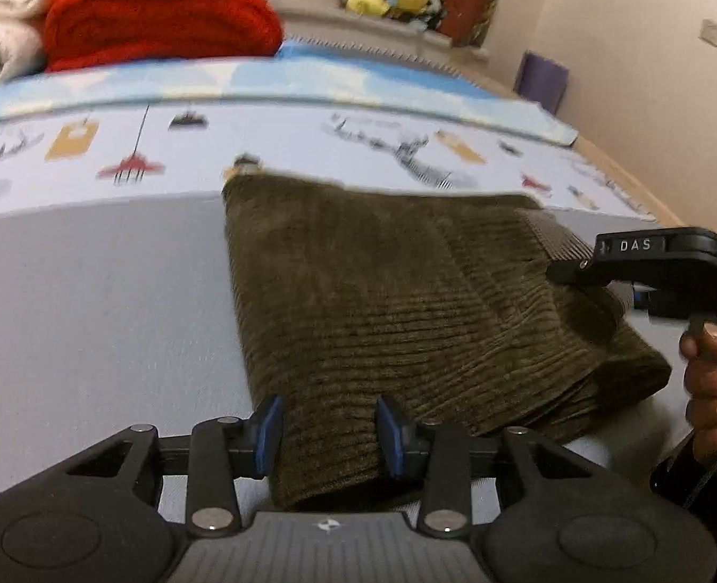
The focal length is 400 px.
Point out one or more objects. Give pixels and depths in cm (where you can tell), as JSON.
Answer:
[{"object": "deer-printed sheet", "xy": [288, 138], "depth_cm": 50.7}, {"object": "red blanket", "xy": [156, 15], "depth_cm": 62.5}, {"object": "pants", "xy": [395, 292]}, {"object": "grey bed", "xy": [49, 314], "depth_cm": 21.1}]

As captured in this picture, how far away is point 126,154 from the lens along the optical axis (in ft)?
1.282

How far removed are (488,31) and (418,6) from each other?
0.335 metres

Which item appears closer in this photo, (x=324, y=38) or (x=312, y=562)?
(x=312, y=562)

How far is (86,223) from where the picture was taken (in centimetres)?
28.7

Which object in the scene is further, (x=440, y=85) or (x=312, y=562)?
(x=440, y=85)

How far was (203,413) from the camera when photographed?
196 millimetres

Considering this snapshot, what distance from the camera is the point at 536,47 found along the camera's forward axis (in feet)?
4.644

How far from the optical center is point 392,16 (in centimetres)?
137.6

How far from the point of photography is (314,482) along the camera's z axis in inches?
5.40

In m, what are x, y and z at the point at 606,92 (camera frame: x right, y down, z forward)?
(0.998, -0.794, 1.204)

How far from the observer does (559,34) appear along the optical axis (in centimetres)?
129.9

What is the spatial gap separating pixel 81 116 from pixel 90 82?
0.210m

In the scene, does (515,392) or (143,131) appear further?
(143,131)

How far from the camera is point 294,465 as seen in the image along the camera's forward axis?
0.458 ft

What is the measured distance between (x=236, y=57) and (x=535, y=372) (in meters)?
0.924

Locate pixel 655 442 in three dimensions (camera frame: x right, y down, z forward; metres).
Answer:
(0.266, 0.128, 0.257)

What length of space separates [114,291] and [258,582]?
0.849ft
